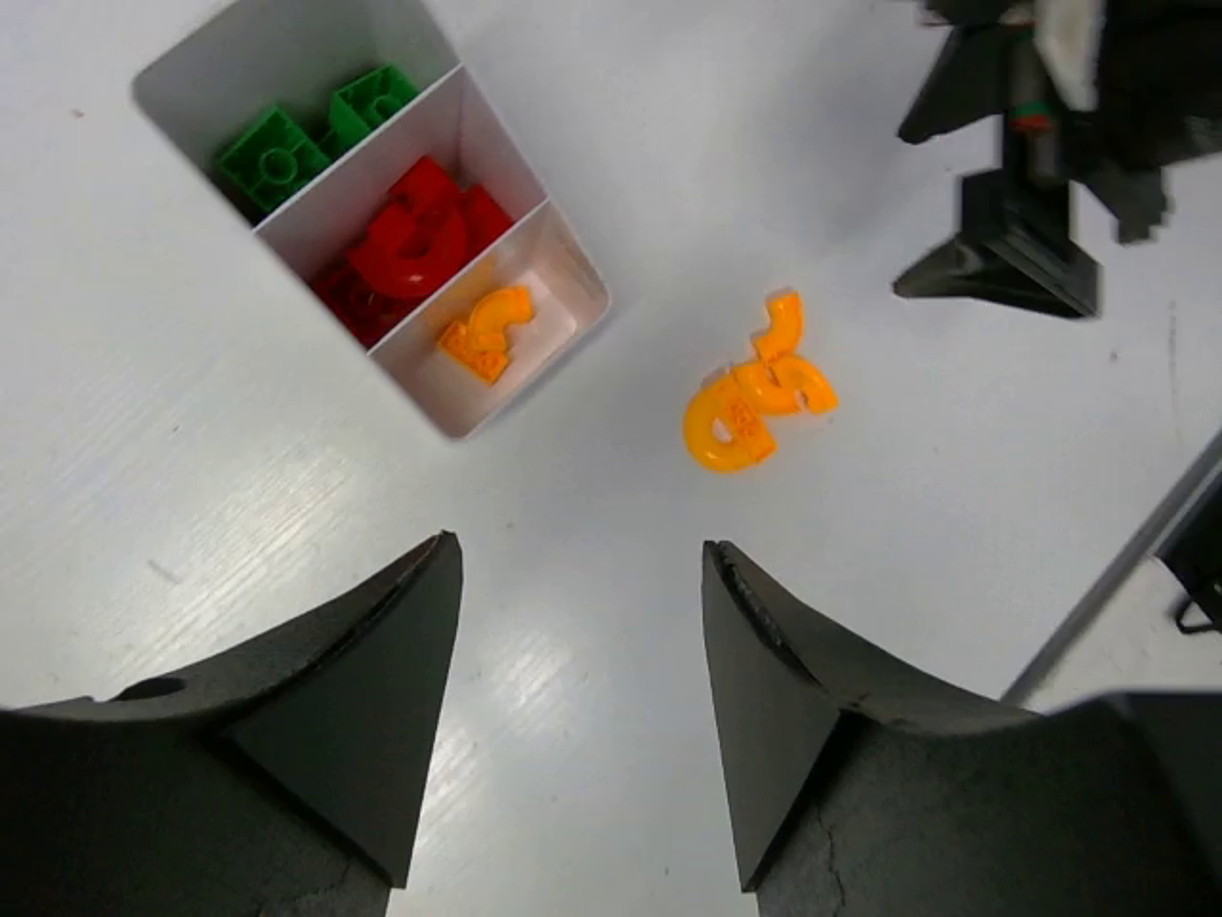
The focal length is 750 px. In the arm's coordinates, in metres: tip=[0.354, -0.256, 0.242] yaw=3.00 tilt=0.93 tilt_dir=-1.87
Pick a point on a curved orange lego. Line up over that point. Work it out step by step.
Curved orange lego: pixel (783, 335)
Spot straight below the gripper: (500, 512)
Gap right in the image ≈ 0.148 m
Gap up in the image ≈ 0.096 m
Image right, in the arm's axes = (cos(yaw), sin(yaw)) = (cos(3.00), sin(3.00)) = (-0.990, 0.141)
Image up, in the arm's axes = (-sin(yaw), cos(yaw)) = (-0.141, -0.990)
Move = gap right * image right + gap up * image up = 0.148 * (-0.990, 0.141) + 0.096 * (-0.141, -0.990) = (-0.160, -0.074) m
Goal = tip + move = (0.354, -0.256) + (-0.160, -0.074) = (0.194, -0.330) m
Distance to move = sqrt((-0.160)^2 + (-0.074)^2) = 0.176 m
Already lined up (within 0.02 m)? 0.176 >= 0.02, so no
